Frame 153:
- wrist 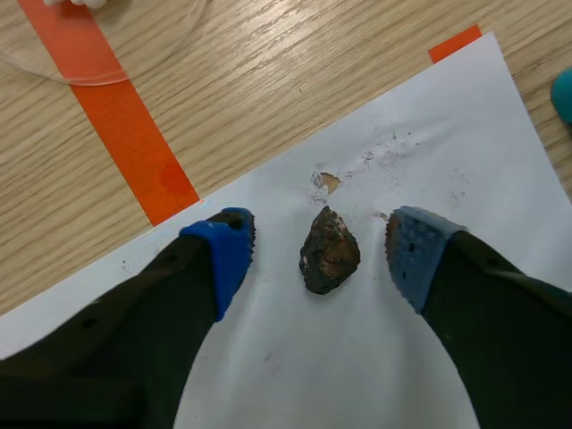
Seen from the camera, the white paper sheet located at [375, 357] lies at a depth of 13.1cm.
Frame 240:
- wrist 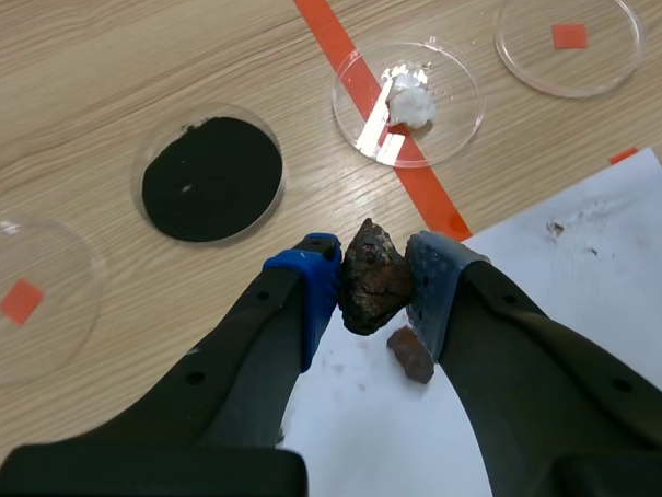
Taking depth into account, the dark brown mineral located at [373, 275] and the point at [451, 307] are 3.1cm apart.
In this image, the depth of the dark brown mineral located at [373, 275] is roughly 14.2cm.
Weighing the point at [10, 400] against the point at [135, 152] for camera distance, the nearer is the point at [10, 400].
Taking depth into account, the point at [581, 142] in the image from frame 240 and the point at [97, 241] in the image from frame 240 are 29.0cm apart.
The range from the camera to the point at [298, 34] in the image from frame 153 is 12.2cm.
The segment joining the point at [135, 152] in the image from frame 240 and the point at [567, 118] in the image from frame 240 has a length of 26.4cm.
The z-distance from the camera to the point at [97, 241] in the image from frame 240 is 24.7cm.
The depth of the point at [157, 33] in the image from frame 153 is 12.2cm.
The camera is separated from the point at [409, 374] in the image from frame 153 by 13.2cm.
